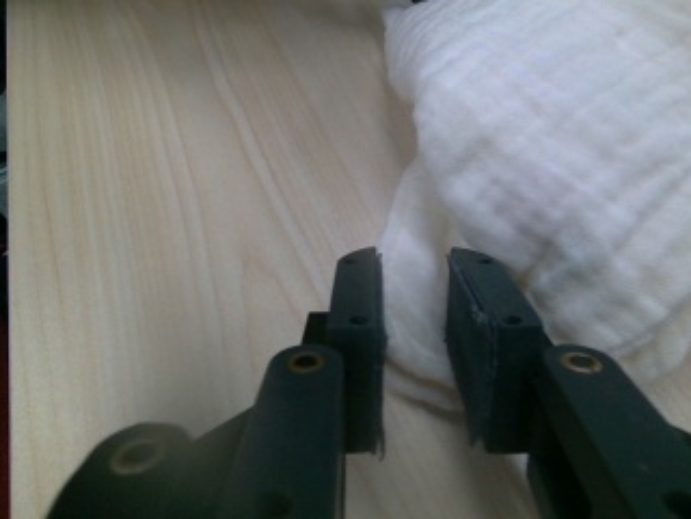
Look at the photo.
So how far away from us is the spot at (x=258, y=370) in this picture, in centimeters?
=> 11.7 centimeters
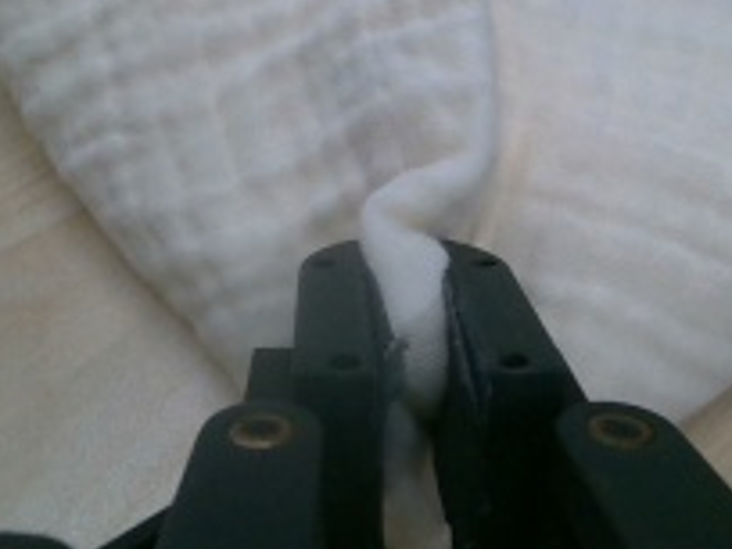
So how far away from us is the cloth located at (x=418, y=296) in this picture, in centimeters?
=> 8.6 centimeters
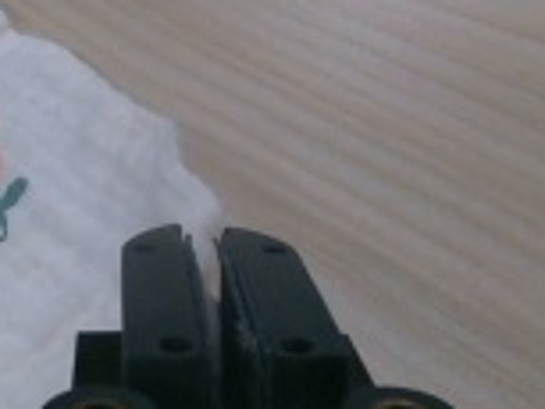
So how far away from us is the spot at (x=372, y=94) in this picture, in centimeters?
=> 17.3 centimeters
